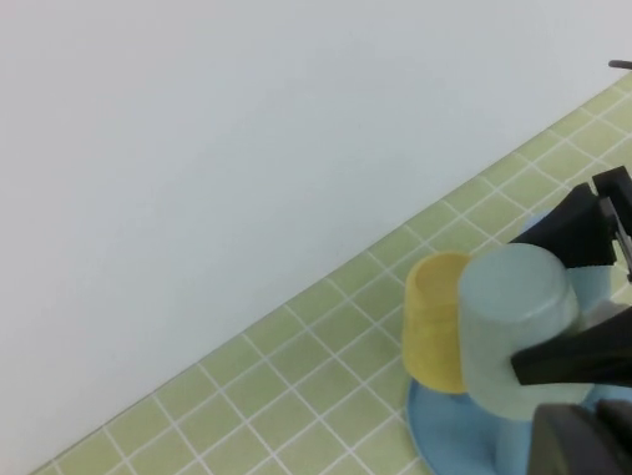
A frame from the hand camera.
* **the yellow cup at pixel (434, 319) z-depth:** 491 mm
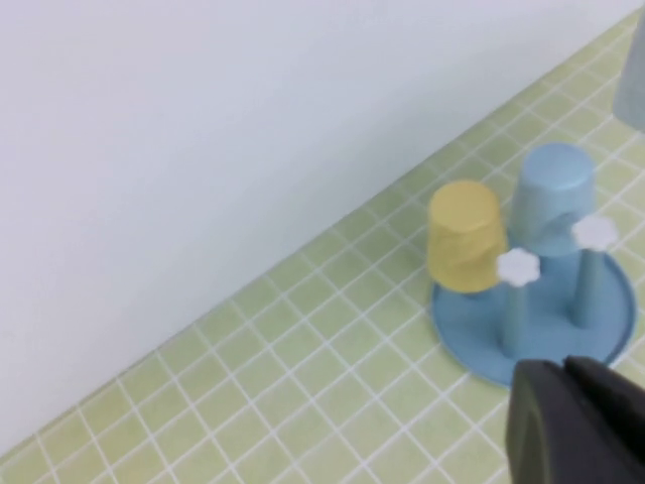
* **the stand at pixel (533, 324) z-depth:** 549 mm
